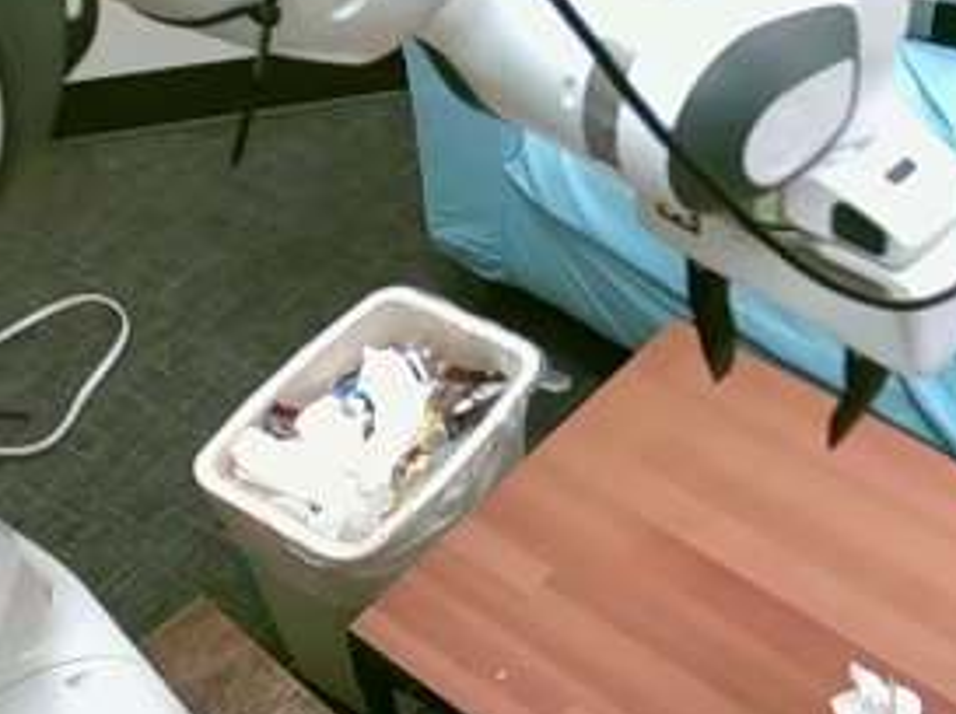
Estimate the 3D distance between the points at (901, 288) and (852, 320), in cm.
4.9
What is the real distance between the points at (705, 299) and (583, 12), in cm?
26.9
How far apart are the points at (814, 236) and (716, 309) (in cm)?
11.8
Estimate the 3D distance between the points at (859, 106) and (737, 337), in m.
0.221
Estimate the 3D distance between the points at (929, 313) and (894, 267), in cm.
3.0
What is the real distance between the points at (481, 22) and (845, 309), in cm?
24.5
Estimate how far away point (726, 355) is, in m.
0.822
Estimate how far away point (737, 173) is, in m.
0.551
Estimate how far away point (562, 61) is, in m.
0.565
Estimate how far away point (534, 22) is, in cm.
57.2
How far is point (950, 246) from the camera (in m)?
0.654
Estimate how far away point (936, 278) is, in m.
0.648
